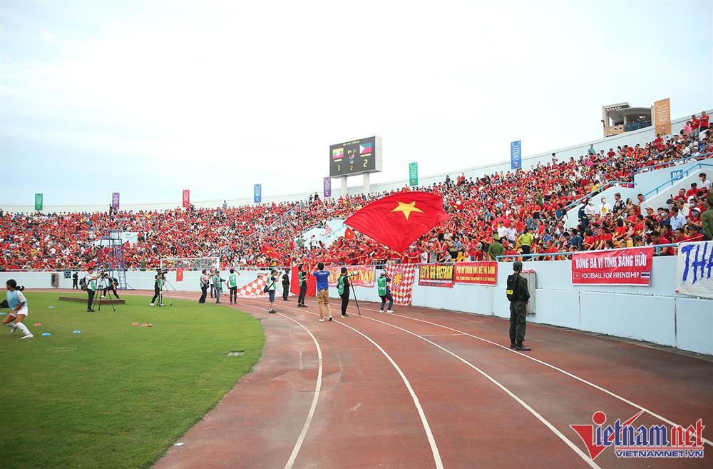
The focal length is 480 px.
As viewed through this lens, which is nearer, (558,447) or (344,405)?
(558,447)

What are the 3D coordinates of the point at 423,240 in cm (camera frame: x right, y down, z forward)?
(377, 32, 2733)

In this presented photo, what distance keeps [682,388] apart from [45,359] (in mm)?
11873

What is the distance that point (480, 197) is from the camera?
106 ft

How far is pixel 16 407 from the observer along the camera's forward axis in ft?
22.3

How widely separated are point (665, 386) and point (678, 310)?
140 inches

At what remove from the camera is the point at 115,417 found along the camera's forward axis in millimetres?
6512

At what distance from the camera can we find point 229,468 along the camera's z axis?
5184mm

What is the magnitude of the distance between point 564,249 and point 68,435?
14898 millimetres

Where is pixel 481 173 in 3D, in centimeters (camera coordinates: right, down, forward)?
(999, -490, 3862)

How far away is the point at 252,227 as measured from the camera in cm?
5112

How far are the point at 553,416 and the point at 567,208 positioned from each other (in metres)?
15.9

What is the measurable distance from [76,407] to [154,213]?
5634 cm

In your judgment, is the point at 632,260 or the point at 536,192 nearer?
the point at 632,260

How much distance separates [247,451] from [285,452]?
18.3 inches

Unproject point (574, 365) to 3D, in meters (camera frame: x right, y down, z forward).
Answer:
(4.39, 2.63, 9.76)

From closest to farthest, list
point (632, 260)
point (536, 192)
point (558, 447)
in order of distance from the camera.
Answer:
point (558, 447) < point (632, 260) < point (536, 192)

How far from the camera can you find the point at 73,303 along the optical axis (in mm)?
25641

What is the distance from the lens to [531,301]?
652 inches

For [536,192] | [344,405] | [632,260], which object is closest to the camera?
[344,405]

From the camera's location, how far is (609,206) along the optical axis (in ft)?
64.4

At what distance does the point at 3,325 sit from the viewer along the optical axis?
14742 mm

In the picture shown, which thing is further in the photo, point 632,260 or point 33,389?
point 632,260
